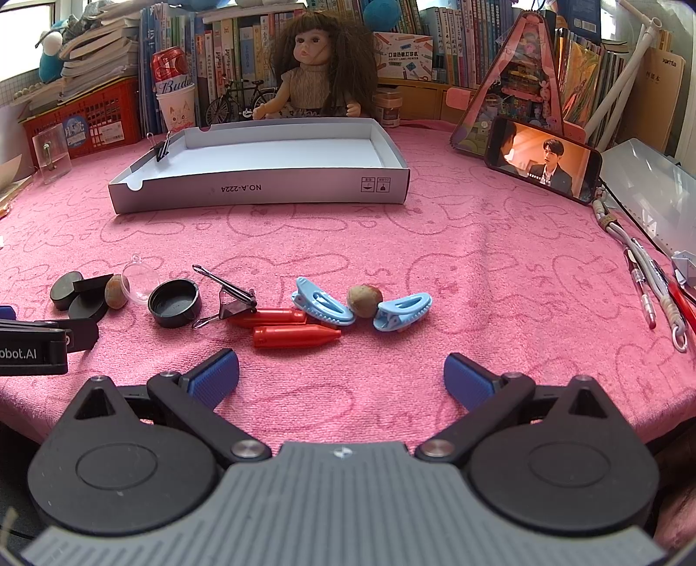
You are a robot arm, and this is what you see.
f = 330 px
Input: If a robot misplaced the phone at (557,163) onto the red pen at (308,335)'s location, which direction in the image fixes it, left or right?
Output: Right
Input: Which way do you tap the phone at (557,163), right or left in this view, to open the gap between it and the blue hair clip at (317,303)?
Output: Right
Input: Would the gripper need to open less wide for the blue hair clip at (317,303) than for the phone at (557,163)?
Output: Yes
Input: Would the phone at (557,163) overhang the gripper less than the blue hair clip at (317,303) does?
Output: No
